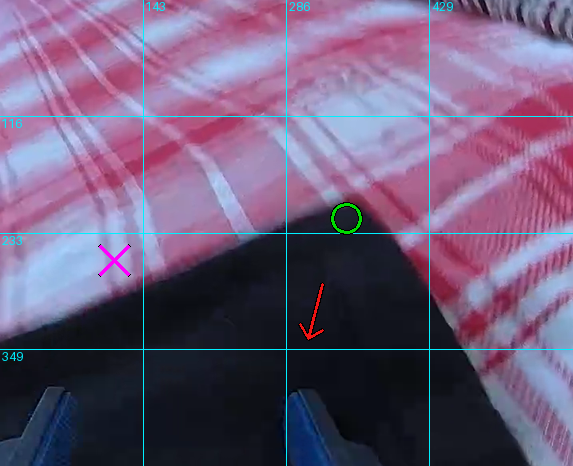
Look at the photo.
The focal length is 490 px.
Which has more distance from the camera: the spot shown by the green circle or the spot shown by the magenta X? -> the spot shown by the magenta X
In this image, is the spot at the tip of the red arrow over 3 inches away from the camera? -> yes
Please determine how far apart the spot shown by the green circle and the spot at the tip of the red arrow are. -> approximately 2.0 inches
